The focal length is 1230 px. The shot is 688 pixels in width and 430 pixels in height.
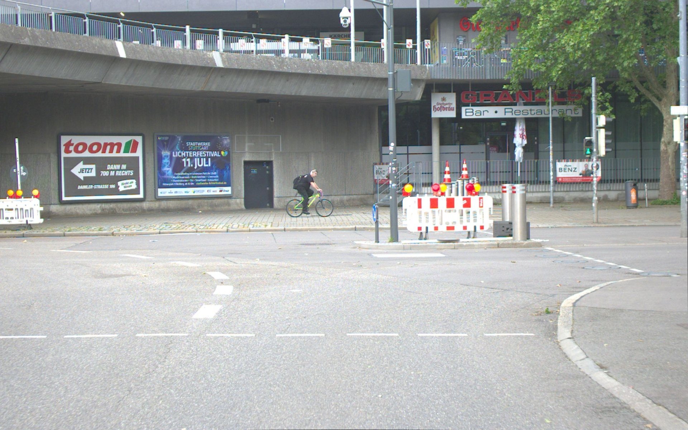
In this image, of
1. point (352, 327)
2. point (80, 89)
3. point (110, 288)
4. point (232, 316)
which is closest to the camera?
point (352, 327)

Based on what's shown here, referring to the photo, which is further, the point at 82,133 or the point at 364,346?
the point at 82,133

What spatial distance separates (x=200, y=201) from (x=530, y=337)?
40708 mm

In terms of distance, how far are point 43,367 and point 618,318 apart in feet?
20.3

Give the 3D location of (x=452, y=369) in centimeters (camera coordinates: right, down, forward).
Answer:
(93, 133, 1035)

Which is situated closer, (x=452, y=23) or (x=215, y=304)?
(x=215, y=304)

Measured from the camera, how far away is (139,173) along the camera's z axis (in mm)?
50468

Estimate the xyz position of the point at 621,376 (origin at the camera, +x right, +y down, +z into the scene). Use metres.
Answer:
(2.22, 1.31, 9.73)

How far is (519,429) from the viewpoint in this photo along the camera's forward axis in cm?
778

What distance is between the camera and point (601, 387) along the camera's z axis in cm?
940

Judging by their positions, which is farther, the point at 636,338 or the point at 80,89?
the point at 80,89

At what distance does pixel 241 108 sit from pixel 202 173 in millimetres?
3520

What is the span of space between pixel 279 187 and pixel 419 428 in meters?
47.5

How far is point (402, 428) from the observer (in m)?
7.79

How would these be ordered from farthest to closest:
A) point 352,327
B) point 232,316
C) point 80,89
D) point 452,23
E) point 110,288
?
1. point 452,23
2. point 80,89
3. point 110,288
4. point 232,316
5. point 352,327

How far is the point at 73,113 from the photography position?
48916 mm

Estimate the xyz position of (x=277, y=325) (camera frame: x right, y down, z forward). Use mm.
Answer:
(-701, 1244, 13444)

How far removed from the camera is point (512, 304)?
1604cm

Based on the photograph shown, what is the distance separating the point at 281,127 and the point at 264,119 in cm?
88

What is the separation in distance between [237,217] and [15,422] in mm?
38927

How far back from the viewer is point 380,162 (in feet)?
190

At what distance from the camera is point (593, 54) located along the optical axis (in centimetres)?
4630

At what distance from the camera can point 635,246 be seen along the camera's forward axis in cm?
2795
